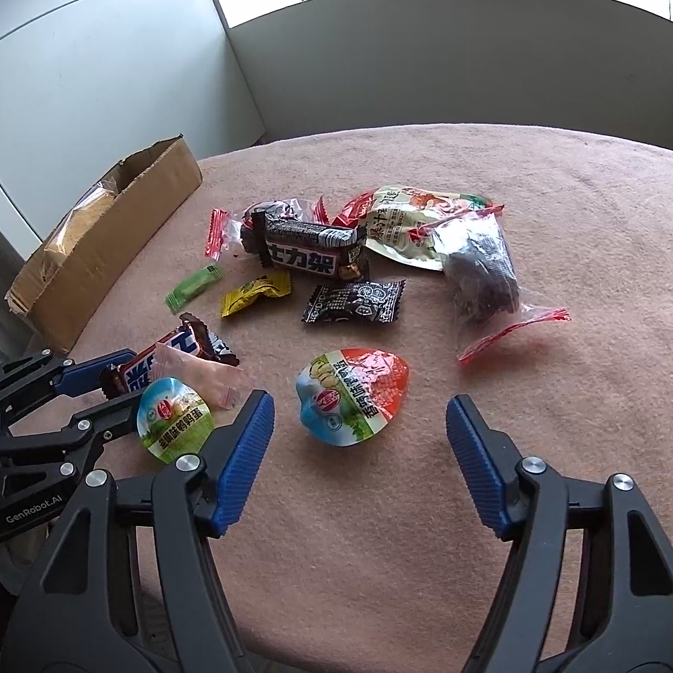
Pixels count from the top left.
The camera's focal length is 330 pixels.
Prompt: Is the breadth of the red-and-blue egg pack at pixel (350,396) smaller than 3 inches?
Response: yes

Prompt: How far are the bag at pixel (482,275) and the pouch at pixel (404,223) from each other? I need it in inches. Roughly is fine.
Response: 3

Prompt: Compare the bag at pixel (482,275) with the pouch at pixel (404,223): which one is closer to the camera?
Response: bag

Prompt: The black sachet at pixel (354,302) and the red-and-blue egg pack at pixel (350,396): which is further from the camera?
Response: black sachet

